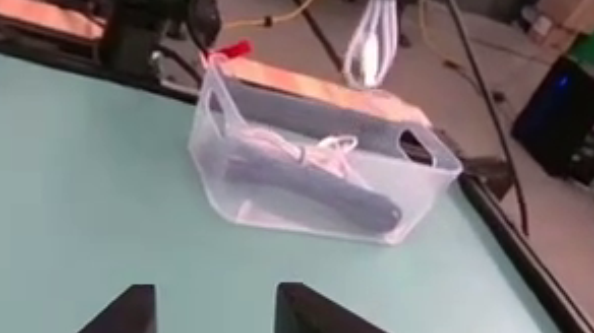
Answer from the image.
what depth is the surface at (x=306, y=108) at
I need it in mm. 657
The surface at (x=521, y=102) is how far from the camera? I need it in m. 4.119
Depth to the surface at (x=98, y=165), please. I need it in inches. 19.4
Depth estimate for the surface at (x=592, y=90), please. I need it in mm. 3505
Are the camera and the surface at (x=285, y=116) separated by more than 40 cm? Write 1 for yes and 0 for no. 1
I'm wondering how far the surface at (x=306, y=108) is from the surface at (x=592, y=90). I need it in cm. 317.9
